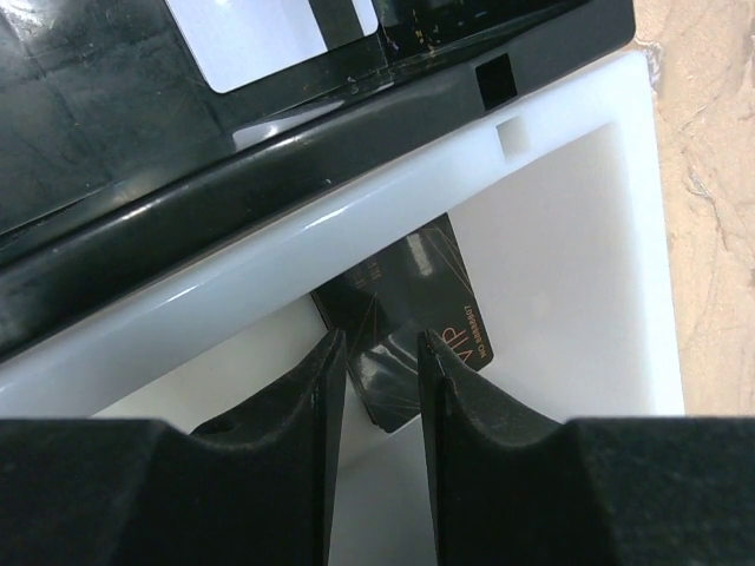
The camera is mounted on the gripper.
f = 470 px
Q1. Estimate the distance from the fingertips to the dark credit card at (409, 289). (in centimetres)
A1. 2.3

